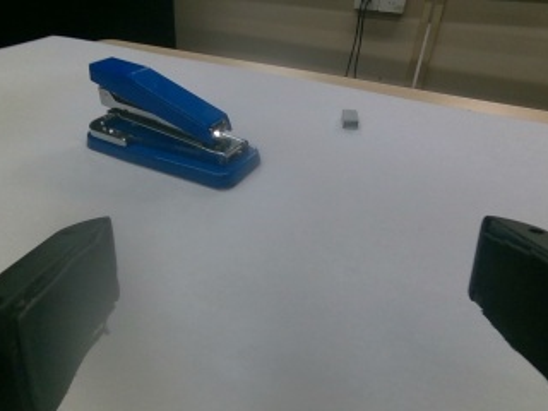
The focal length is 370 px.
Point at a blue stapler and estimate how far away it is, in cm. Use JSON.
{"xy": [163, 131], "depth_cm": 26.1}
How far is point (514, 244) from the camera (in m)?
0.07
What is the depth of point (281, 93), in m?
0.38
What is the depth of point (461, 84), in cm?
133.6
